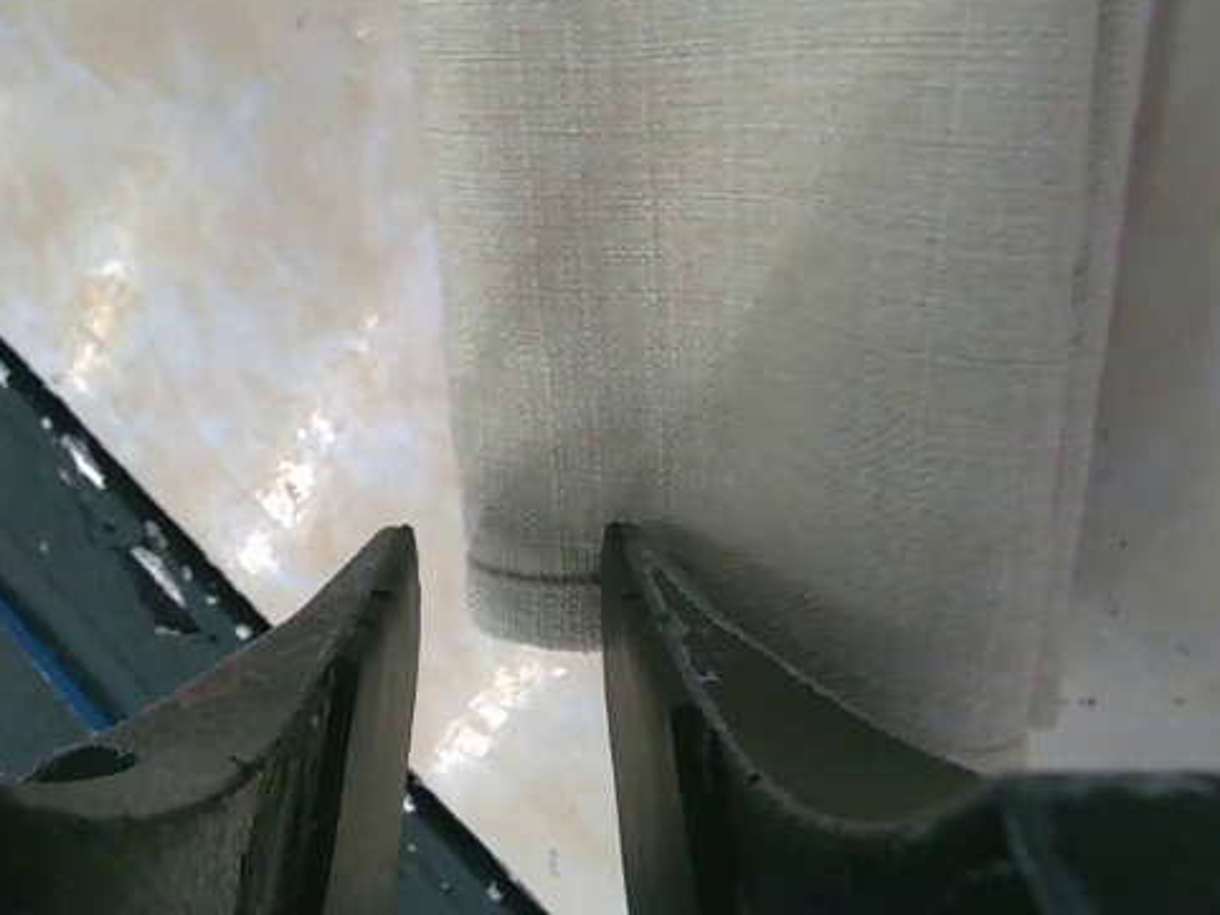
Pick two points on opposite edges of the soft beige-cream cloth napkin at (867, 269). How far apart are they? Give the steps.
Actual span ≈ 7.8 cm
Edges: (445, 269), (1112, 269)
Span in pixels = 1112 − 445 = 667 px
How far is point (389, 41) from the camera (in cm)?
15.9
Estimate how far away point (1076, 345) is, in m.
0.11
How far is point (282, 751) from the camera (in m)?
0.07
